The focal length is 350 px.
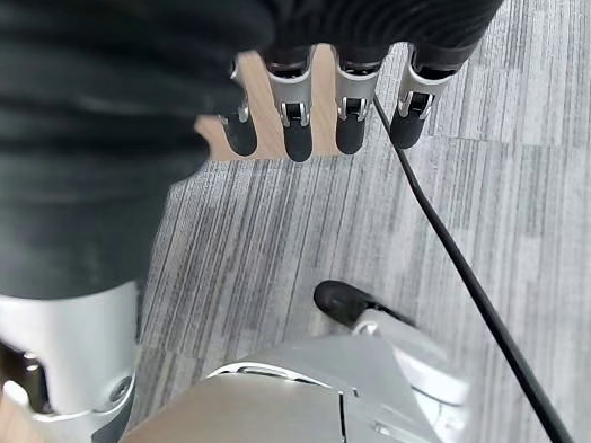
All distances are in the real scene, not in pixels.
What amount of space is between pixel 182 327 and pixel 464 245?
509 mm

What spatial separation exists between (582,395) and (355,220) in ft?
1.374

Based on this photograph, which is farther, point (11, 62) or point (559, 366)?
point (559, 366)

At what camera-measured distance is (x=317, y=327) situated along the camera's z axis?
0.600 meters

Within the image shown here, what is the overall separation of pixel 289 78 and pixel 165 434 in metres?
0.119

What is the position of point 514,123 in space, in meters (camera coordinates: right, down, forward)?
(0.389, -0.173, 0.650)

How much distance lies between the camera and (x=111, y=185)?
5.0cm

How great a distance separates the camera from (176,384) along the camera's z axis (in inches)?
23.76

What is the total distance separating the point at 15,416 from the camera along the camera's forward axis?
53.7cm

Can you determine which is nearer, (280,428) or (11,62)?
(11,62)

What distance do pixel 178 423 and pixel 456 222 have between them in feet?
2.000

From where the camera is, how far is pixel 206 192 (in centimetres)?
69.3

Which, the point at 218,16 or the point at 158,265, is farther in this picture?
the point at 158,265

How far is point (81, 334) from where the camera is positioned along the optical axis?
59 millimetres

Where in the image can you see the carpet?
[572,227]

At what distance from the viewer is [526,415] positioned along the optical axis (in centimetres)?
52.7

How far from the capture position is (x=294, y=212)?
659 mm

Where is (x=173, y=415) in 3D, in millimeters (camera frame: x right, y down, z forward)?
(-34, 55, 98)
